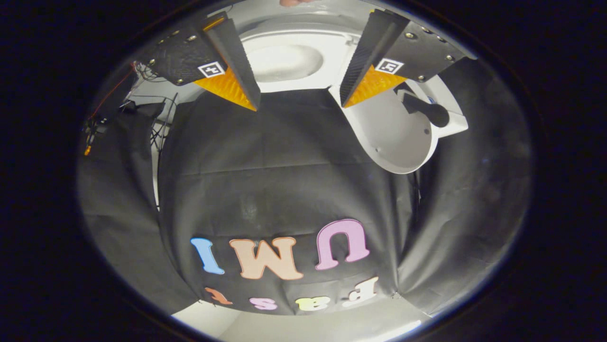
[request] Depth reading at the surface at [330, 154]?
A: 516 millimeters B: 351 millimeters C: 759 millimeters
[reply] C: 759 millimeters
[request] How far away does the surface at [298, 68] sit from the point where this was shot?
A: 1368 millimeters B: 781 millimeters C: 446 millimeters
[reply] C: 446 millimeters
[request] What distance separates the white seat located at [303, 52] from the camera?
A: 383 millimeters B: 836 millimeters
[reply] A: 383 millimeters
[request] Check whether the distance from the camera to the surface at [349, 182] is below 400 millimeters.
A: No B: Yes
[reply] A: No
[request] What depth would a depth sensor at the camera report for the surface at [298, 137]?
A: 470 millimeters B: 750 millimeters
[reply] B: 750 millimeters
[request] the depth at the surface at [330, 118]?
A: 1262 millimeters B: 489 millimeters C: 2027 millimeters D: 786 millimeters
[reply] D: 786 millimeters
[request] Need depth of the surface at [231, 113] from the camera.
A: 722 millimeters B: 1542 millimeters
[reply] A: 722 millimeters
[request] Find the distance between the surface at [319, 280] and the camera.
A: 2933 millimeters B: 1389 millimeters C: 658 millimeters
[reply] C: 658 millimeters
